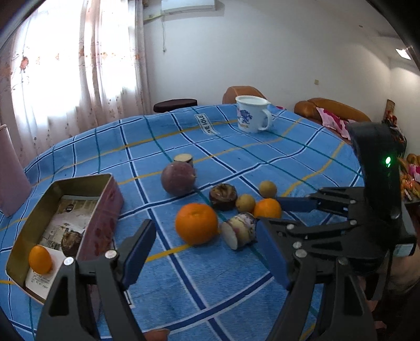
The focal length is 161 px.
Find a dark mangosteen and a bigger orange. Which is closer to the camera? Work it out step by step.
Dark mangosteen: pixel (223, 196), depth: about 20.3 cm
Bigger orange: pixel (196, 223), depth: about 15.3 cm
Comparison: 15.3 < 20.3
Closer: bigger orange
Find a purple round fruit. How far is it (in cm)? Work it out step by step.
Location: (178, 178)
Edge pixels: (175, 195), (180, 161)
Apparent size = sqrt((180 - 175)^2 + (195 - 161)^2) = 34 px
Real size: about 4.8 cm
Depth = focal length * real size / apparent size = 161 * 4.8 / 34 = 22.7 cm
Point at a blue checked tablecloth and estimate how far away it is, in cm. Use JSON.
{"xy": [263, 163], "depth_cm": 29.5}
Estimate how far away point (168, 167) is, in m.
0.215
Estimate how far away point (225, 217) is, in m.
0.199
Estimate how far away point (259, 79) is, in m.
2.052
